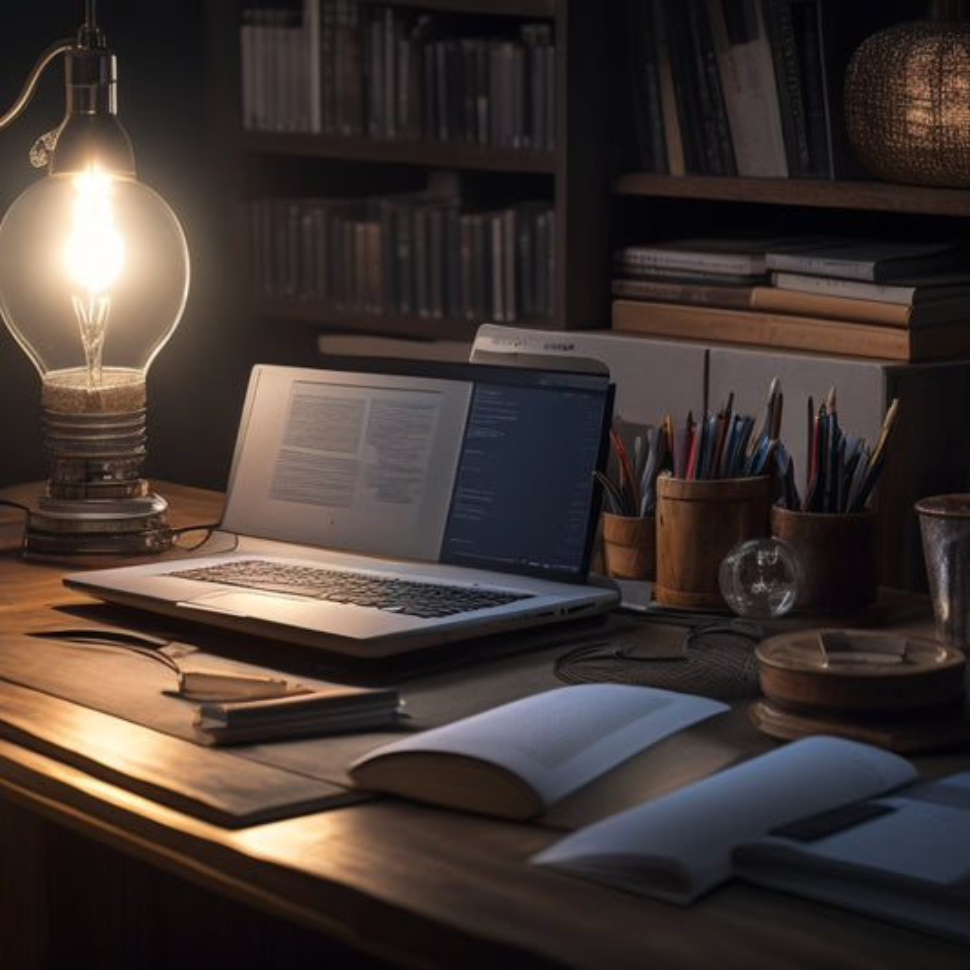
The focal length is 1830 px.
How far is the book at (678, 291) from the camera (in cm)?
299.4
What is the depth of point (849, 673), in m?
1.35
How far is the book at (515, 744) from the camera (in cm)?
124.3
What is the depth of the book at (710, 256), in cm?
299.6
